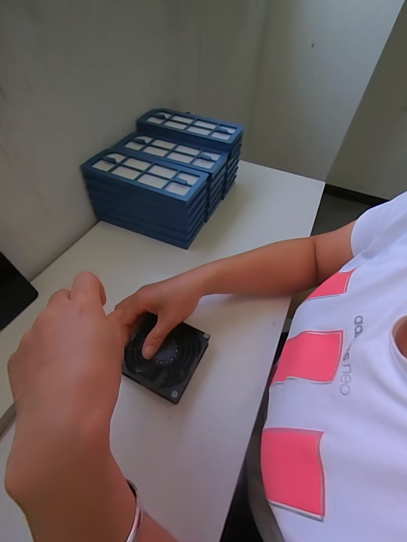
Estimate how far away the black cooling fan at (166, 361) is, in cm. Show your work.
Endpoints: (185, 323), (149, 391)
True size ≈ 10.2 cm
Apparent size = √((185 - 149)² + (391 - 323)²) = 77 px
Focal length ≈ 260 px
Distance from the camera = focal length · true size / apparent size = 260 · 10.2 / 77 = 34.4 cm
